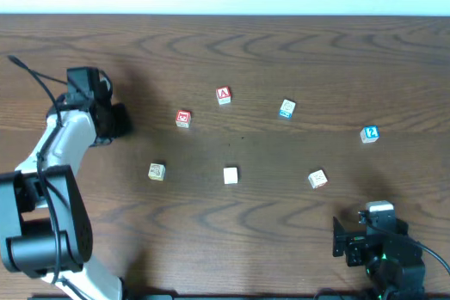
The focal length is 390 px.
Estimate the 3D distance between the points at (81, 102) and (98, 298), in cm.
31.9
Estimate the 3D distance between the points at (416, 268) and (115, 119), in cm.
61.4
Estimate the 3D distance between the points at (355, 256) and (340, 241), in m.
0.04
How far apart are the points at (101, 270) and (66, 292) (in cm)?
6.6
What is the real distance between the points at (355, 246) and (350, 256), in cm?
2.7
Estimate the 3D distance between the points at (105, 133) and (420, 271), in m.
0.61
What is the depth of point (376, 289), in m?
0.67
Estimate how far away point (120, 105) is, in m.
0.83
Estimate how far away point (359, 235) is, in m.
0.73
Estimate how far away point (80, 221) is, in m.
0.49
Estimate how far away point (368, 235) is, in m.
0.72
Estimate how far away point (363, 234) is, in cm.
72.8
